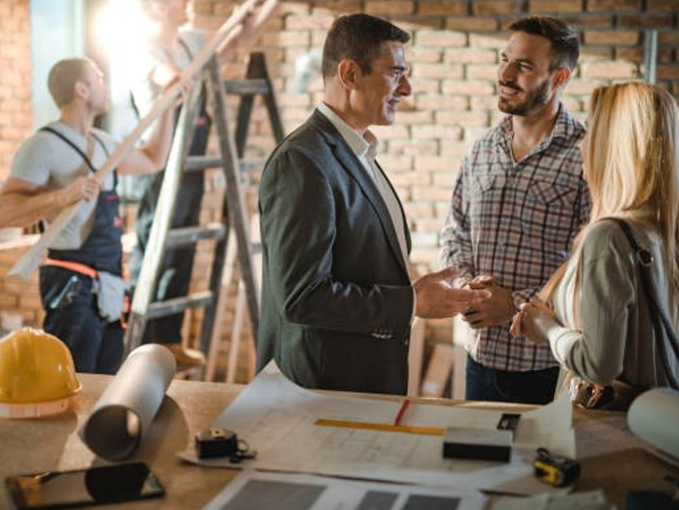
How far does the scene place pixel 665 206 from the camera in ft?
5.97

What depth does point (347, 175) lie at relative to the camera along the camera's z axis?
6.93ft

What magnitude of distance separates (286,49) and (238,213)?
4.09 feet

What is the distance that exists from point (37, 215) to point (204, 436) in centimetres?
210

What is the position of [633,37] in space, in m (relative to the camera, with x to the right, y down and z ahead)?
(1.47, -1.08, 4.33)

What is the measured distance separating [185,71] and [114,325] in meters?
1.16

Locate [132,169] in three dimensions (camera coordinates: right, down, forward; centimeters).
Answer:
(-92, -38, 387)

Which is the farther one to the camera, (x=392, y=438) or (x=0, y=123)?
(x=0, y=123)

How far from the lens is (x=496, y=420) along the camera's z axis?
5.40 feet

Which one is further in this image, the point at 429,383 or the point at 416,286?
the point at 429,383

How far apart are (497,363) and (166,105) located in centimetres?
191

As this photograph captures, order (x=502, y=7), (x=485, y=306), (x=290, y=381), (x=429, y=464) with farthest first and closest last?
(x=502, y=7)
(x=485, y=306)
(x=290, y=381)
(x=429, y=464)

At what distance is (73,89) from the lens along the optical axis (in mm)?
3472

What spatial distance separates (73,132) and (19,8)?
1758 mm

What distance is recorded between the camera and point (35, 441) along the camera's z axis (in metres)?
1.54

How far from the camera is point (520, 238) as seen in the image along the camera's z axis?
103 inches

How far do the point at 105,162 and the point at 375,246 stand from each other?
5.91ft

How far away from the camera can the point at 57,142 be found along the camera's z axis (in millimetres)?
3402

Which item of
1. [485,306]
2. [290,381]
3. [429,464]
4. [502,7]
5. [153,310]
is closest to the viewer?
[429,464]

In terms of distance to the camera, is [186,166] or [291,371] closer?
[291,371]

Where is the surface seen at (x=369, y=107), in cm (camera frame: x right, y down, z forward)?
(8, -38, 225)

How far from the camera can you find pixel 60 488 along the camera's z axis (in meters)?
1.33

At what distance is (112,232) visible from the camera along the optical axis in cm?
354
